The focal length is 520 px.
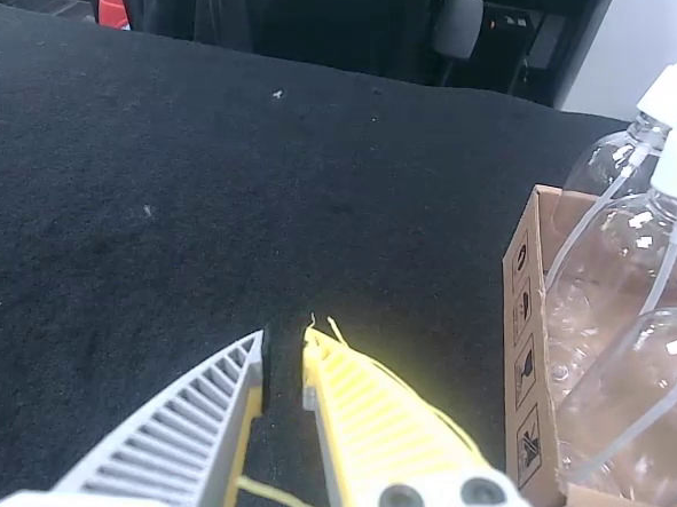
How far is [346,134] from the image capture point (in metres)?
0.371

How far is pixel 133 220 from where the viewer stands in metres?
0.289

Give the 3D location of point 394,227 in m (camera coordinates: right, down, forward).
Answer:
(0.033, -0.016, 0.309)

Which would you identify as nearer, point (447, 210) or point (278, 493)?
point (278, 493)

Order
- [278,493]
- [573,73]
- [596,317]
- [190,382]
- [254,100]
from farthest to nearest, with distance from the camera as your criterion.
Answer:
[573,73], [254,100], [596,317], [278,493], [190,382]

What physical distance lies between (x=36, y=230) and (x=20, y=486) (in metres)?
0.139

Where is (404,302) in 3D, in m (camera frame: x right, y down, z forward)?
(0.034, 0.025, 0.270)

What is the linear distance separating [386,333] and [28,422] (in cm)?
15.8

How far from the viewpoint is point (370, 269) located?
0.283 meters

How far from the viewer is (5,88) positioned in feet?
1.200

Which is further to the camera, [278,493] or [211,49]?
[211,49]

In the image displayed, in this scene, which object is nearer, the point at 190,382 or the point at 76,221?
the point at 190,382

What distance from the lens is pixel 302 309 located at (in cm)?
26.0

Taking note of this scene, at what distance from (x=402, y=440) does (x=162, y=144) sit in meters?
0.299

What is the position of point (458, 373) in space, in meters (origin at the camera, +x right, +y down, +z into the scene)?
(0.055, 0.055, 0.244)

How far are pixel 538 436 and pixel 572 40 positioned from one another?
1.576 meters

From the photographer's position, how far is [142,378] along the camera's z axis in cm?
22.4

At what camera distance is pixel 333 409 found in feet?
0.337

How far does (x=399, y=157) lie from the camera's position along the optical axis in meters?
0.359

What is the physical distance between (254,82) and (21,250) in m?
0.219

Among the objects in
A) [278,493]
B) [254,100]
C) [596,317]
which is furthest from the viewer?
[254,100]

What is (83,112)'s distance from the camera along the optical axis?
35.5 cm

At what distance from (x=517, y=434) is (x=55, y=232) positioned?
24.7 centimetres
